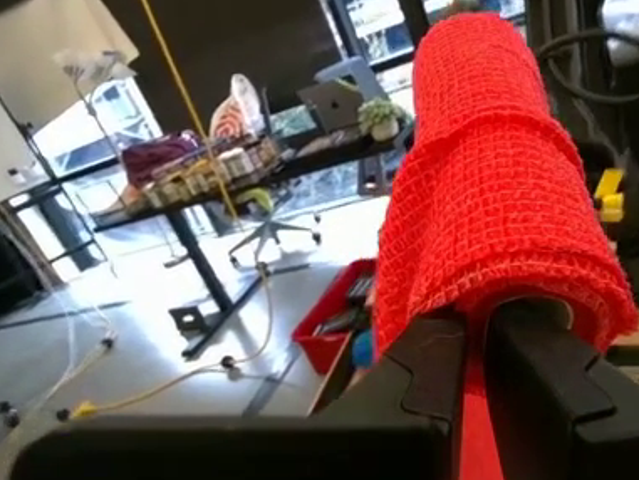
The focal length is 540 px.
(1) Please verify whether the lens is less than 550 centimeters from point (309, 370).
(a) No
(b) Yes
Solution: (b) Yes
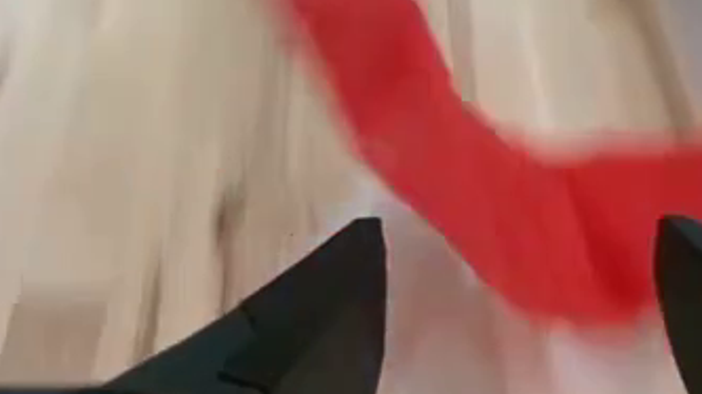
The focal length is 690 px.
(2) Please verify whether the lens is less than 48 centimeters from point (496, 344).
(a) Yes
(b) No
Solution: (a) Yes
